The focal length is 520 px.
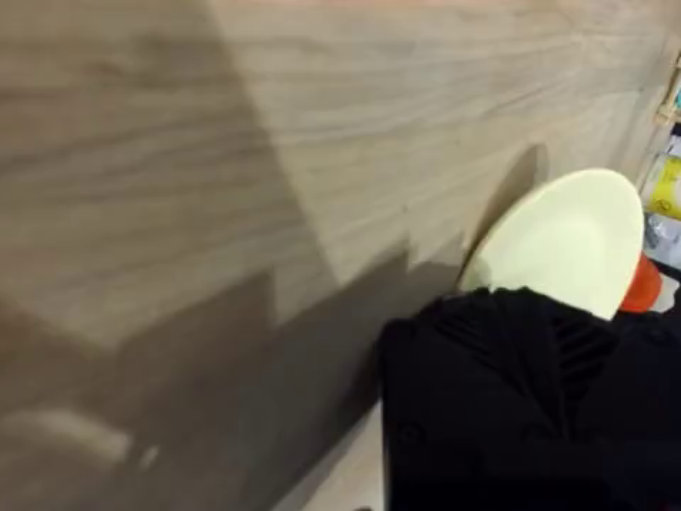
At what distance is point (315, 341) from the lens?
0.122 meters

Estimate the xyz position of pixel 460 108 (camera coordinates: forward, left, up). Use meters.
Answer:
(0.138, -0.032, 0.039)

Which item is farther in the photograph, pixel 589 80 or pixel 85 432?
pixel 589 80

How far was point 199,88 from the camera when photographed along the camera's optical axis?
0.226 ft

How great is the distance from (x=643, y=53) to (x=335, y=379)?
1.154 feet

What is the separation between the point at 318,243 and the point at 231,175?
1.22 inches

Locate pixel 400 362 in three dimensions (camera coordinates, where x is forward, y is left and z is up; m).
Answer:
(0.145, -0.017, -0.030)

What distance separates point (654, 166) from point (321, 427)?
97.9 centimetres

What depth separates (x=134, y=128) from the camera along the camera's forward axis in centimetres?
6.4

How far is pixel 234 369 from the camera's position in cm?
10.0

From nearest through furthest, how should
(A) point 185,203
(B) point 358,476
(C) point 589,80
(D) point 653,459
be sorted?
(A) point 185,203 < (D) point 653,459 < (B) point 358,476 < (C) point 589,80

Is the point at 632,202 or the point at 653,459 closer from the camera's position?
the point at 653,459

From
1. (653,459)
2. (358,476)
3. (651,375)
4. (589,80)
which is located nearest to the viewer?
(653,459)

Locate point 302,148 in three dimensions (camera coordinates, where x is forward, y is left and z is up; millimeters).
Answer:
(91, 6, 19)

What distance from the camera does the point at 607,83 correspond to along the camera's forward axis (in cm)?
29.0

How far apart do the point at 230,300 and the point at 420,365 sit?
7.0 centimetres

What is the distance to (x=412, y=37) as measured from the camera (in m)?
0.105

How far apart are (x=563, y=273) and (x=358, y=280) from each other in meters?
0.122

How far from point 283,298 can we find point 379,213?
34 mm

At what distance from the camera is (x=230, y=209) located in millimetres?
82

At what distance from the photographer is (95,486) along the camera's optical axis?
3.21 inches

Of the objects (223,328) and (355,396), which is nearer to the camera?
(223,328)

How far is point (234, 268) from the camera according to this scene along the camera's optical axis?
0.291 ft
